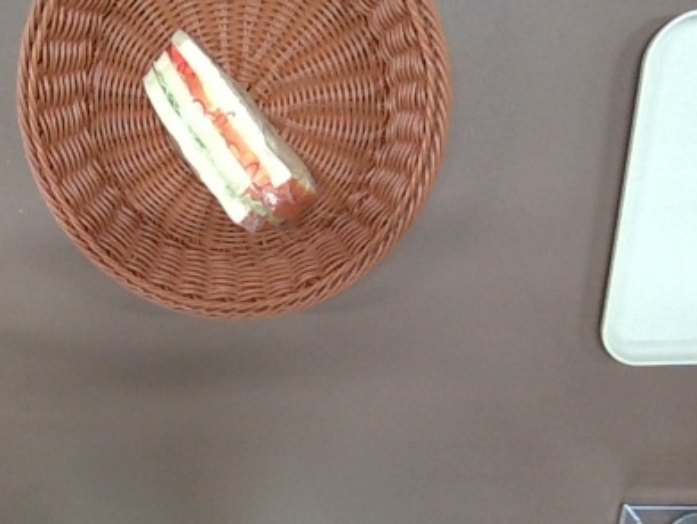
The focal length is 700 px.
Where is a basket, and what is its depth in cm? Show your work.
Position in the image: (308, 4)
Edges: (18, 114), (447, 114)
Size in the image = 447 − 18 = 429 px
Real size ≈ 29.1 cm
Distance from the camera = focal length × real size ÷ size in the image = 700 × 29.1 ÷ 429 = 47.5 cm
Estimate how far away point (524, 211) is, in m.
0.535
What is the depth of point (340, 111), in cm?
50.1
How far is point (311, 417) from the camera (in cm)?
61.5
